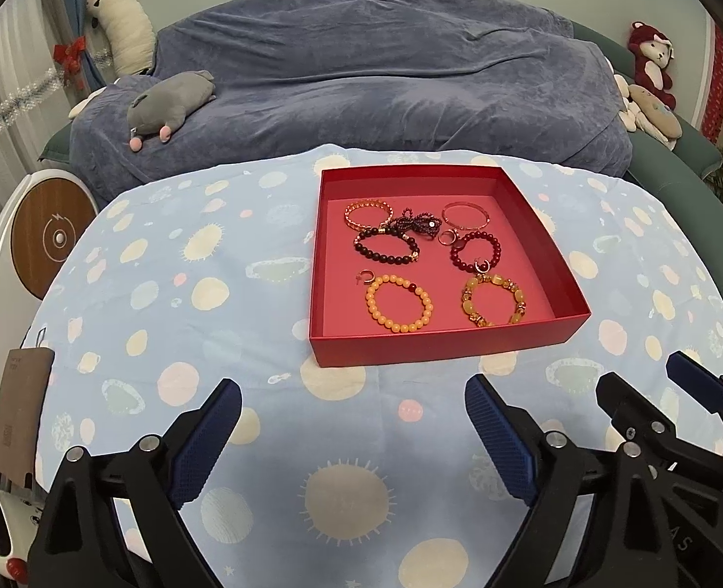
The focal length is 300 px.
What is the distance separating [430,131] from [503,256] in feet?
2.155

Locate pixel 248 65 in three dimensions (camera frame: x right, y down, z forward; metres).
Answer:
(-0.481, -0.998, 0.972)

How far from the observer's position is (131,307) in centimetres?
29.4

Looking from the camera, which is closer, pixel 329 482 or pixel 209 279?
pixel 329 482

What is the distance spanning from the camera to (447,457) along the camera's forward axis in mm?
199

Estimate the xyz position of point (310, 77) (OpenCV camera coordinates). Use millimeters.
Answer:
(-197, -875, 981)

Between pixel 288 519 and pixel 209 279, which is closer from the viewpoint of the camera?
pixel 288 519

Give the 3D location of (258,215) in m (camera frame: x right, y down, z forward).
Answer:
(-0.137, -0.106, 0.382)

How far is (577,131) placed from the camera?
0.766 metres

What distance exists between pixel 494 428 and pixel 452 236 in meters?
0.282

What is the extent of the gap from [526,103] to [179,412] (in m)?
1.231

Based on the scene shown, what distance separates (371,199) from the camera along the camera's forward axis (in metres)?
0.388

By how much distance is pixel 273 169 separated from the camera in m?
0.461

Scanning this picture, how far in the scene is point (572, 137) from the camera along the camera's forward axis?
2.533ft

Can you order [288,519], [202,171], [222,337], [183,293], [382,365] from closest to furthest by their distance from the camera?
1. [288,519]
2. [382,365]
3. [222,337]
4. [183,293]
5. [202,171]

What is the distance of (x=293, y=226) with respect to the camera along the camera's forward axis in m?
0.364

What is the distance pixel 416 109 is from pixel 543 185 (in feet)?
1.757

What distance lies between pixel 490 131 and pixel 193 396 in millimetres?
999

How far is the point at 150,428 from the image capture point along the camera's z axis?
0.686ft

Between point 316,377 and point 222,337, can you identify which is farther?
point 222,337

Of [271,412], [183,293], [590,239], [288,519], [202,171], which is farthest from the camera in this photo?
[202,171]

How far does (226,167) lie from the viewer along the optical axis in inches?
19.09

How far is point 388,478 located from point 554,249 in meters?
0.261
